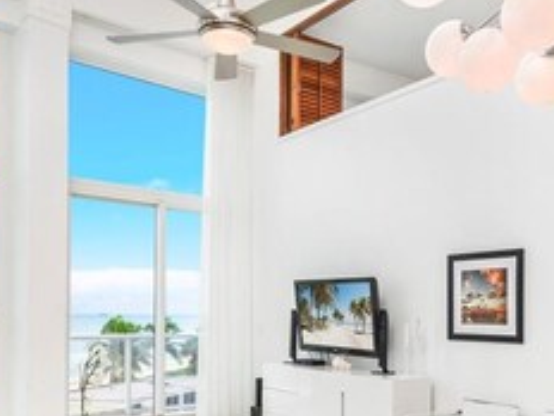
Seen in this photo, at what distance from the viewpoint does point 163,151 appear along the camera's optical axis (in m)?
6.56

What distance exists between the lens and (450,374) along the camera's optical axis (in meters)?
4.41

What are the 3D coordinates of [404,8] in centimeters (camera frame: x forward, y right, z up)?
(563, 111, 162)

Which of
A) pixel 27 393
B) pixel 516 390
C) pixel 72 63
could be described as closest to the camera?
pixel 516 390

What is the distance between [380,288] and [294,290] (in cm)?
110

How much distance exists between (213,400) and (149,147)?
259 cm

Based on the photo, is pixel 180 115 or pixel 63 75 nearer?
pixel 63 75

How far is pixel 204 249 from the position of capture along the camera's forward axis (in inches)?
250

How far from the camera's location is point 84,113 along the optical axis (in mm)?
6102

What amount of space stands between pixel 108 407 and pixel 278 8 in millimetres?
4232

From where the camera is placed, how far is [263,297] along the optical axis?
6.53 m

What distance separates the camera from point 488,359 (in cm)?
416

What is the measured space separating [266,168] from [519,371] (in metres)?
3.58

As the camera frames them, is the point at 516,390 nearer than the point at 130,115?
Yes

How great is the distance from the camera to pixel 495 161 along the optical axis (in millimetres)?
4339

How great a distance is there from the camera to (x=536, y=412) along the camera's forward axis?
148 inches

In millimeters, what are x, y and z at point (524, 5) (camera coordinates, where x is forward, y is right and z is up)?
(1513, 575, 447)

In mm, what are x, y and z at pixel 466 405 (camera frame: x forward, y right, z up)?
(4157, 1345, -1399)

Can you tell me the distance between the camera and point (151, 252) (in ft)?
20.6

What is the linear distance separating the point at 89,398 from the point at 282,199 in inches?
105

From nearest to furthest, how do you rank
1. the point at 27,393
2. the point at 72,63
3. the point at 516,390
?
the point at 516,390 < the point at 27,393 < the point at 72,63

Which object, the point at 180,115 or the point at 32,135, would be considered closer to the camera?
the point at 32,135

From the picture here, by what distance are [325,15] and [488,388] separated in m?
3.48
